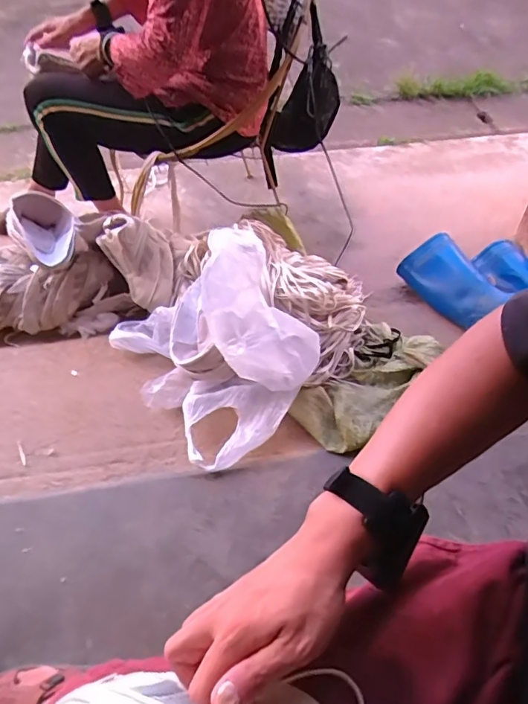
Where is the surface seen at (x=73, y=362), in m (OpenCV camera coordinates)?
(-0.422, 0.022, 1.086)

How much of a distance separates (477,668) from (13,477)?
0.854 m

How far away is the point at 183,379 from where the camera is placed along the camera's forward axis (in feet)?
3.384

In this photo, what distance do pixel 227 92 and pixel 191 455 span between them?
0.713 meters

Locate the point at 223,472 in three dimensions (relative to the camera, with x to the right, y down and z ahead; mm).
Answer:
(-76, 225, 922)

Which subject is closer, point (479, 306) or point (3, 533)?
point (3, 533)

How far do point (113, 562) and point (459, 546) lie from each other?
601 millimetres

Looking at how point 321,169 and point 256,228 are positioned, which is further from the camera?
point 321,169

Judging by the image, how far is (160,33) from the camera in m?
0.825

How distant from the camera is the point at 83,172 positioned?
1.205m

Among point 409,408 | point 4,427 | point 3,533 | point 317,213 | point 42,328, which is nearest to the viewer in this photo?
point 409,408

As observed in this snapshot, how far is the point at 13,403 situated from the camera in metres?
1.032

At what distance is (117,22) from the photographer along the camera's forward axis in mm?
1114

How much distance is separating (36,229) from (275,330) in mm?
632

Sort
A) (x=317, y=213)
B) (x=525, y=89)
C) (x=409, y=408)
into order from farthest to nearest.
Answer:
1. (x=525, y=89)
2. (x=317, y=213)
3. (x=409, y=408)

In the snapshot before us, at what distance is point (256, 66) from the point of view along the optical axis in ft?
3.173

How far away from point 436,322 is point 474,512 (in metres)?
0.469

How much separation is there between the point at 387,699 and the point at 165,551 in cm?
55.1

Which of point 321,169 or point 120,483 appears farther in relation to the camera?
point 321,169

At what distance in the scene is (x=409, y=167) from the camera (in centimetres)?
155.8

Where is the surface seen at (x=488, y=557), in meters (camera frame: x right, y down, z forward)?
(0.195, 0.178, 0.426)

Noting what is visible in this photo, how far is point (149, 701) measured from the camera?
0.330m

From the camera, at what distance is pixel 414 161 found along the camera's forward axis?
1607 mm
